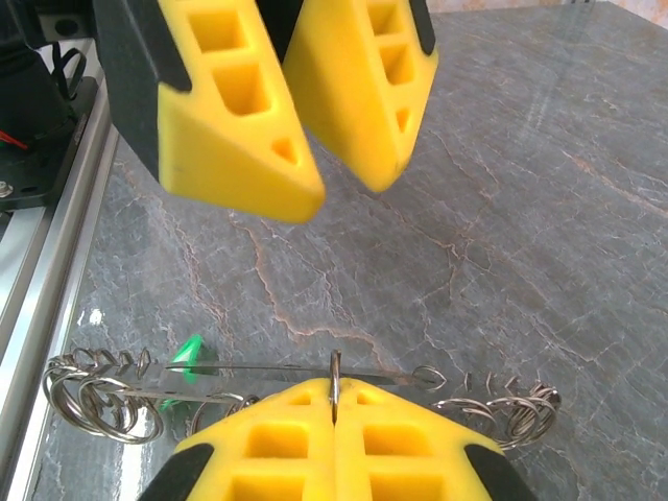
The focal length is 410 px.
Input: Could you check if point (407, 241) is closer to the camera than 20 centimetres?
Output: no
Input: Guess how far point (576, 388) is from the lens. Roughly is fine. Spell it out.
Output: twenty-one centimetres
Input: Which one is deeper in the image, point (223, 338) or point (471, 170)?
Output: point (471, 170)
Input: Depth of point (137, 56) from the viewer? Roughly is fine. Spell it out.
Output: eight centimetres
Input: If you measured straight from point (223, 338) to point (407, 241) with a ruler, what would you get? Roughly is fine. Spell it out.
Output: fourteen centimetres
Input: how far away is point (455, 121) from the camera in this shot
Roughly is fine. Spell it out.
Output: thirty-nine centimetres
